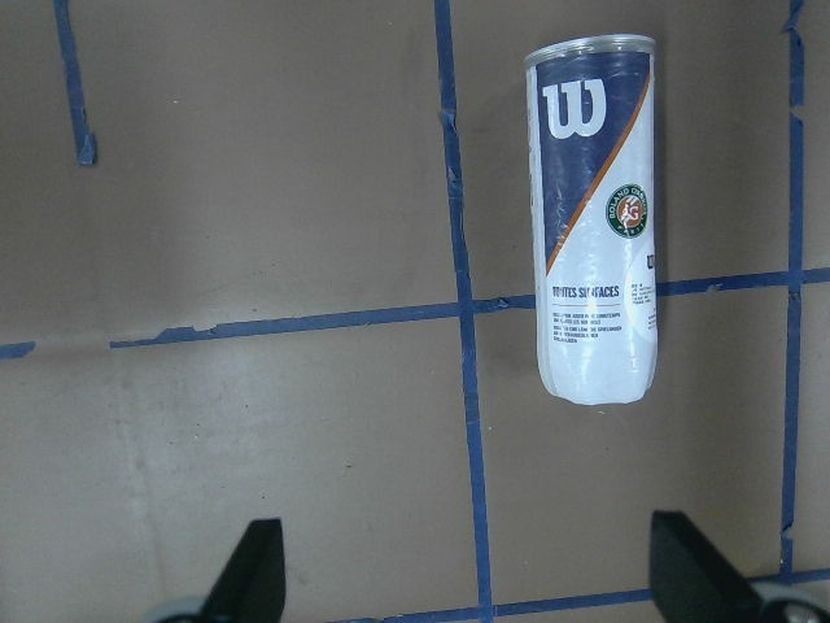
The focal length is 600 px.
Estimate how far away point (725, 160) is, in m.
0.414
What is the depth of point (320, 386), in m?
0.429
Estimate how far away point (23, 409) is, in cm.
42.3
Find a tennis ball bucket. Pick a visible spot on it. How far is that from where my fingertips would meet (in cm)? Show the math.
Where the fingertips would meet: at (463, 533), depth ~ 16.0 cm
Tennis ball bucket: at (593, 219), depth ~ 34.8 cm
Ahead = object depth - fingertip depth = 34.8 - 16.0 = 18.8 cm
Right of the fingertips ~ 8.8 cm
Down from the fingertips ~ -11.1 cm
Total distance = sqrt(ahead**2 + right**2 + down**2) = sqrt(18.8**2 + 8.8**2 + (-11.1)**2) = 23.5 cm
